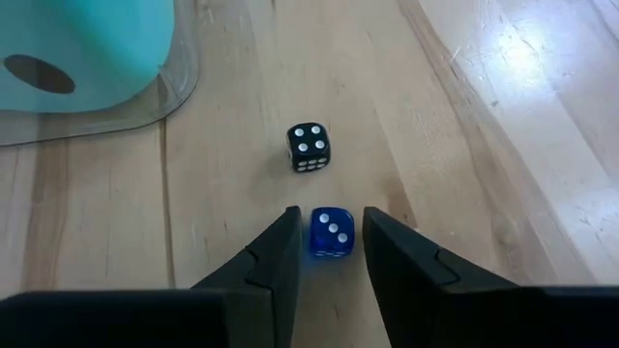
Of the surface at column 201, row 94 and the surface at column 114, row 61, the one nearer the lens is the surface at column 114, row 61.
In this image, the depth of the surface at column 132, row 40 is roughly 0.097 meters.
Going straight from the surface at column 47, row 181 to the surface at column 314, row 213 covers 0.095 meters.
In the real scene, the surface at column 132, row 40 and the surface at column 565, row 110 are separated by 0.178 meters, point to point.
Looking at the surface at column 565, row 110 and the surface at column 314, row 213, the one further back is the surface at column 565, row 110.
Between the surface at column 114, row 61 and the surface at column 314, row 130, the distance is 0.066 meters.
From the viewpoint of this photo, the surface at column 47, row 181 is 0.110 meters away.
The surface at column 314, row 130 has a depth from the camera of 0.111 meters.
